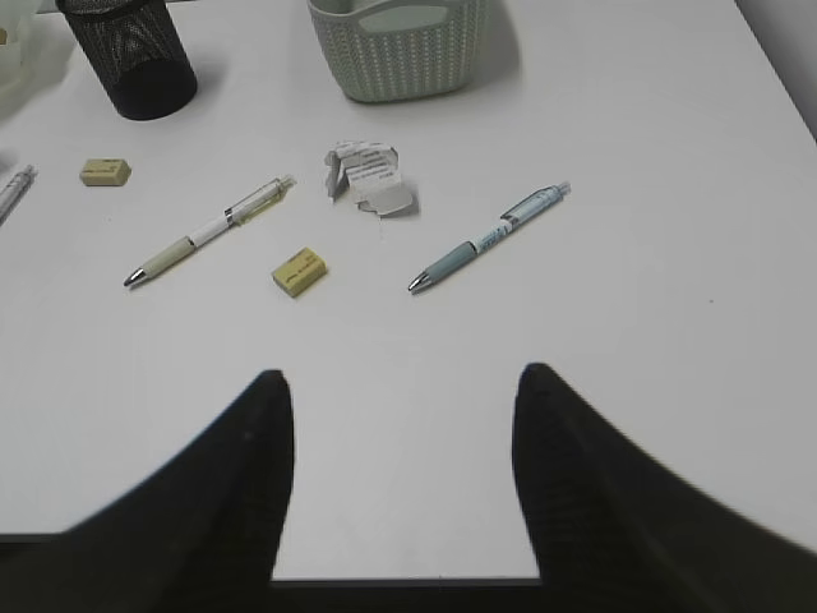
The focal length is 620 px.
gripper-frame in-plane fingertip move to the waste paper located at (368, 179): left by 0.8 inches, down by 1.8 inches
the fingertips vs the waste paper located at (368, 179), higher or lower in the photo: lower
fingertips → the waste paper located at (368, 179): 13.6 inches
